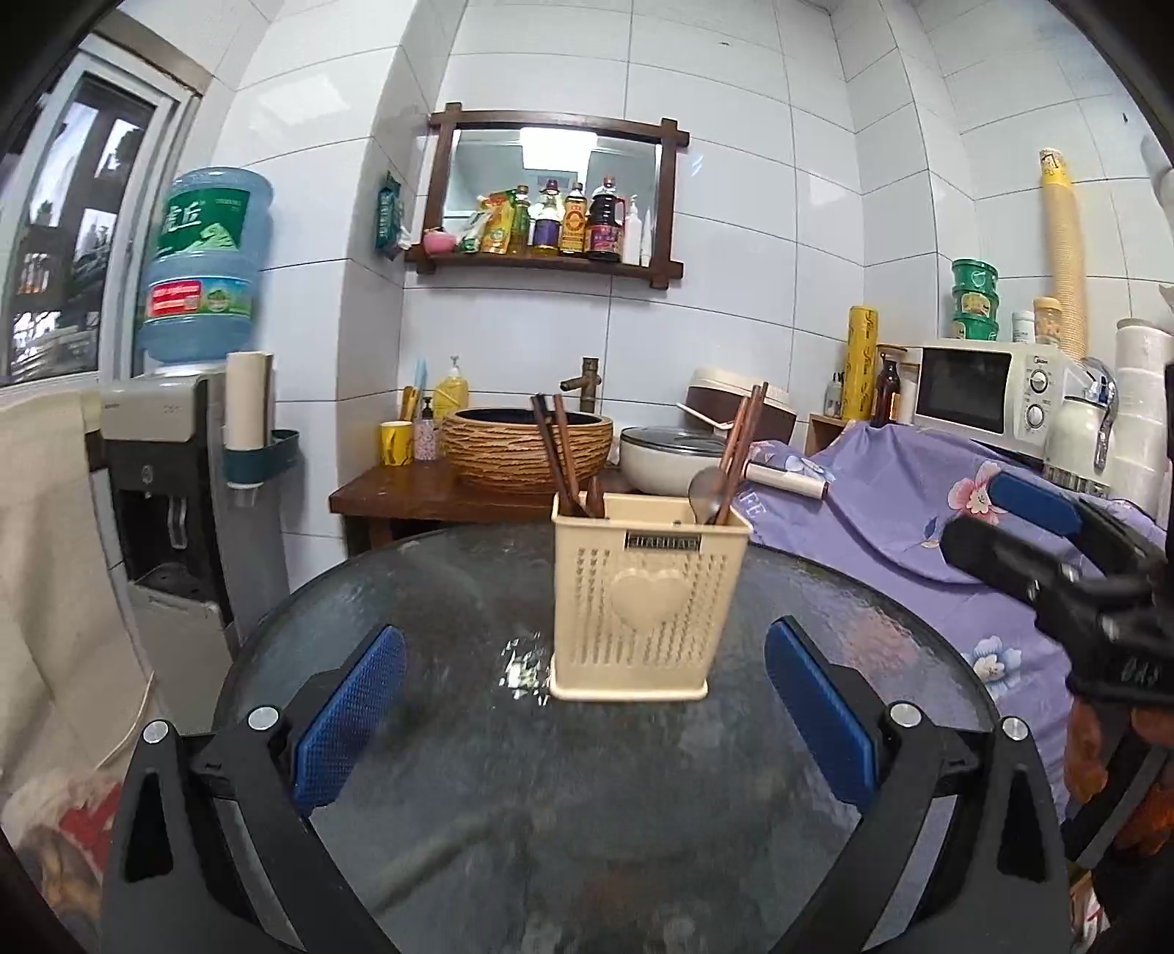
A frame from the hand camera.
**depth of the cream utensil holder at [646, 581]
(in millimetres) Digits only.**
311

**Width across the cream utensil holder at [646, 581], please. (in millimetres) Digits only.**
132

